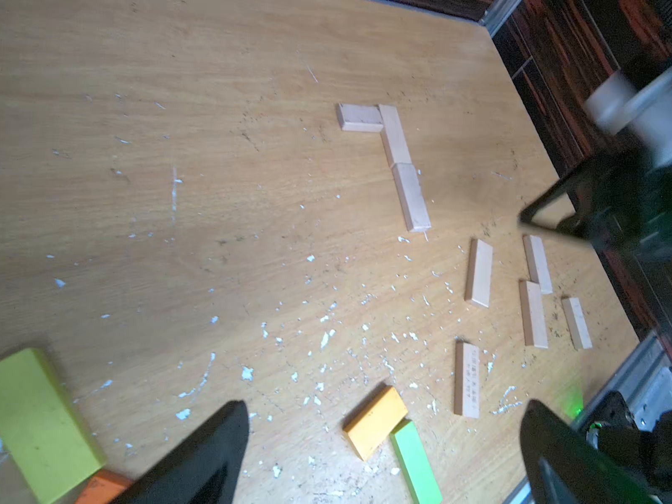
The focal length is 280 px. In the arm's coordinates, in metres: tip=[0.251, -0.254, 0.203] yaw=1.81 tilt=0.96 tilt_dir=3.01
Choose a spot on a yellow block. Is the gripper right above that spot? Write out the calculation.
Yellow block: at (383, 413)
Spot straight below the gripper: (281, 394)
Offset right in the picture ≈ 0.095 m
Offset up in the picture ≈ -0.018 m
Picture right, in the arm's axes = (cos(yaw), sin(yaw)) = (cos(1.81), sin(1.81)) = (-0.237, 0.972)
Picture up, in the arm's axes = (-sin(yaw), cos(yaw)) = (-0.972, -0.237)
Move = offset right · picture right + offset up · picture up = 0.095 · (-0.237, 0.972) + (-0.018) · (-0.972, -0.237) = (-0.005, 0.097) m
Goal = tip + move = (0.251, -0.254) + (-0.005, 0.097) = (0.246, -0.157) m
Length of the move = √((-0.005)² + 0.097²) = 0.097 m
Lined up (within 0.02 m)? 0.097 ≥ 0.02, so no
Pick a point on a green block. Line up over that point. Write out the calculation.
Green block: at (56, 452)
Spot straight below the gripper: (281, 394)
Offset right in the picture ≈ -0.138 m
Offset up in the picture ≈ -0.028 m
Picture right, in the arm's axes = (cos(yaw), sin(yaw)) = (cos(1.81), sin(1.81)) = (-0.237, 0.972)
Picture up, in the arm's axes = (-sin(yaw), cos(yaw)) = (-0.972, -0.237)
Move = offset right · picture right + offset up · picture up = -0.138 · (-0.237, 0.972) + (-0.028) · (-0.972, -0.237) = (0.060, -0.128) m
Goal = tip + move = (0.251, -0.254) + (0.060, -0.128) = (0.311, -0.382) m
Length of the move = √(0.060² + (-0.128)²) = 0.141 m
Lined up before the move (within 0.02 m)? 0.141 ≥ 0.02, so no
